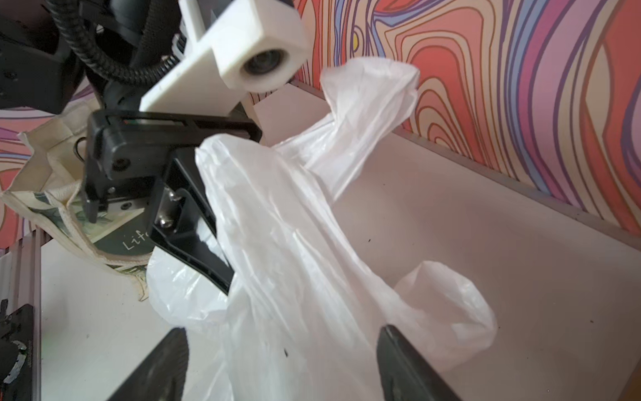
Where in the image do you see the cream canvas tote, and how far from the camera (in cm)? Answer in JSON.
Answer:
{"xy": [45, 174], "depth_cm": 28.9}

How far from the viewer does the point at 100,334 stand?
402mm

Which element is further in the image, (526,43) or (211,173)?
(526,43)

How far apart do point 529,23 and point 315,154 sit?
39.6cm

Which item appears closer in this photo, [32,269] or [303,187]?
[303,187]

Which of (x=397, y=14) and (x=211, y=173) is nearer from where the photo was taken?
(x=211, y=173)

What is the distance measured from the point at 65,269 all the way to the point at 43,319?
3.61 inches

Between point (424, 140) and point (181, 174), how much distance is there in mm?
526

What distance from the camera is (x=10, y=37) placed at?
0.125m

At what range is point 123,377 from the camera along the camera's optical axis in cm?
36.3

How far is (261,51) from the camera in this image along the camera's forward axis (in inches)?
4.02

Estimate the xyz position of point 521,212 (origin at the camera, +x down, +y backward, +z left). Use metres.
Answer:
(0.014, -0.442, -0.279)

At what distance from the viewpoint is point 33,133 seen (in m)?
0.310

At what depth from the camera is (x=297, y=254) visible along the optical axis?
116mm

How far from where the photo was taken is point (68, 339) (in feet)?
1.322

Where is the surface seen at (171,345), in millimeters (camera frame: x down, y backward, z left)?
(40, -80, 44)

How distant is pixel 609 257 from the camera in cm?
39.2

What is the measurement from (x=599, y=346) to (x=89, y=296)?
68.7 cm
